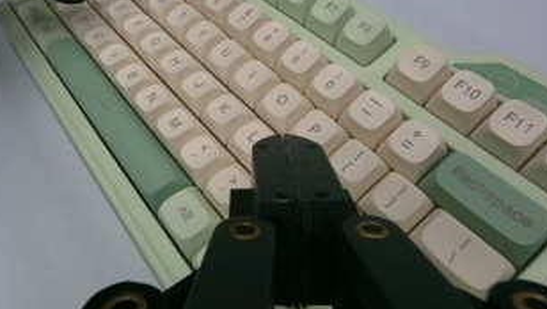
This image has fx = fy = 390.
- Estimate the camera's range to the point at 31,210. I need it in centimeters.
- 17.6 centimetres.
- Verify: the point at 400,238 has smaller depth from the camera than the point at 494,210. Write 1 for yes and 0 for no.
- 1
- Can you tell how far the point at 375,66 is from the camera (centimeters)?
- 16.0 centimetres.
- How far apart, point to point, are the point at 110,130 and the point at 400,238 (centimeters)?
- 13.3 centimetres.
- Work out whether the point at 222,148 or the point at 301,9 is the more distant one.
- The point at 301,9.
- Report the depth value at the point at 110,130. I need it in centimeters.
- 16.1 centimetres.
